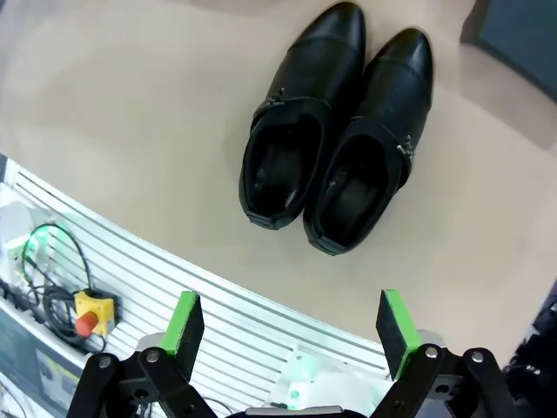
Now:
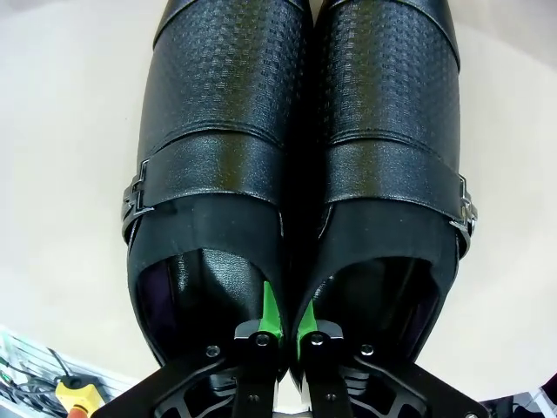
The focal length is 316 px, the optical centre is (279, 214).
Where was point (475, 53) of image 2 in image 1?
[444, 105]
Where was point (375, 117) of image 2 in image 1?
[377, 107]
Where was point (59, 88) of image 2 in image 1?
[221, 62]
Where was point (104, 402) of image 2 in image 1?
[114, 323]
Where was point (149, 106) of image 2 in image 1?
[288, 83]
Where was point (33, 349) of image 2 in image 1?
[65, 260]
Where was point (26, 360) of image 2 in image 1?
[52, 270]
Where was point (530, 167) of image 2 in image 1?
[472, 176]
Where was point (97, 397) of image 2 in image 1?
[111, 311]
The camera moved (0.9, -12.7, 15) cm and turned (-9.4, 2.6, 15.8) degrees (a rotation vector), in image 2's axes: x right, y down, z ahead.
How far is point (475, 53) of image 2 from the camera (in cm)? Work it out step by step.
Same point in image 1: (444, 105)
Lens distortion: too large to triangulate
Depth by eye ≈ 15.5 cm
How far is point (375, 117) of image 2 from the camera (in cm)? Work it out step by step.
Same point in image 1: (377, 107)
Lens distortion: too large to triangulate
Depth by eye ≈ 10.5 cm
